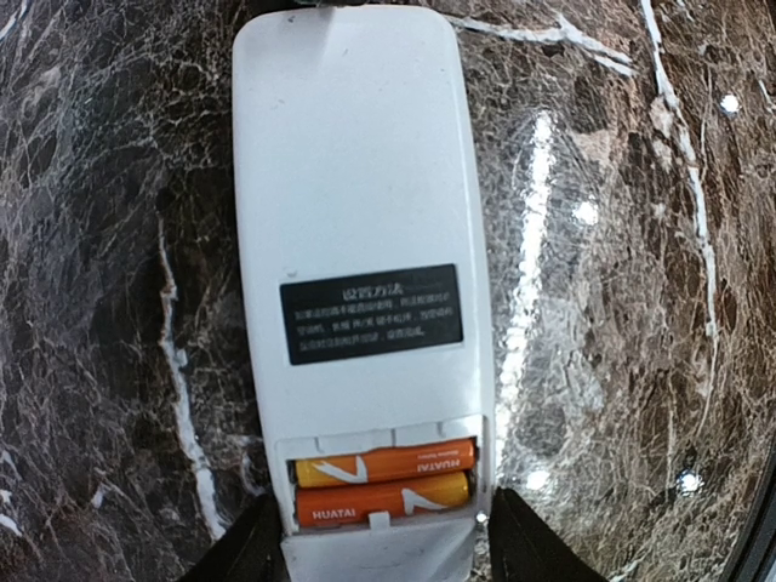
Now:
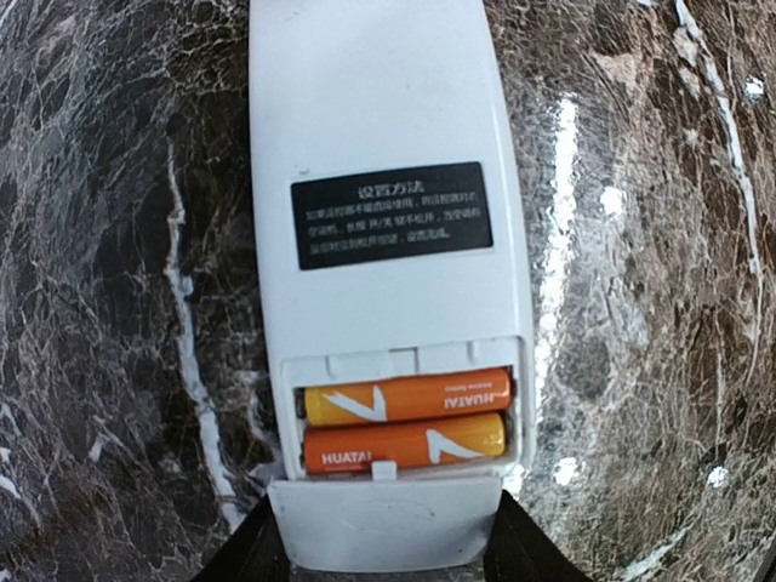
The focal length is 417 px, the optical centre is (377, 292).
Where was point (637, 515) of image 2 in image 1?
[590, 551]
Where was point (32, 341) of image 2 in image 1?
[31, 396]
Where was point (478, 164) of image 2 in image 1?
[452, 266]
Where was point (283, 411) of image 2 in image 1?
[278, 479]
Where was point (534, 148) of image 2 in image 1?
[505, 233]
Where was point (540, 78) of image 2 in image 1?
[516, 160]
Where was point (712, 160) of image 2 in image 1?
[677, 232]
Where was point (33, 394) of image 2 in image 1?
[33, 444]
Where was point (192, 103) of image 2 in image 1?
[180, 178]
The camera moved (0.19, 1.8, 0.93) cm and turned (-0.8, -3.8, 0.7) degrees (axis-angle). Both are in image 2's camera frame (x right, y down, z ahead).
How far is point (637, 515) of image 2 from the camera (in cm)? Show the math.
Same point in image 1: (590, 551)
Lens distortion: too large to triangulate
Depth ≈ 9.7 cm
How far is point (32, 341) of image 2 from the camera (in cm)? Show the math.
Same point in image 1: (31, 396)
Lens distortion: too large to triangulate
Depth ≈ 9.5 cm
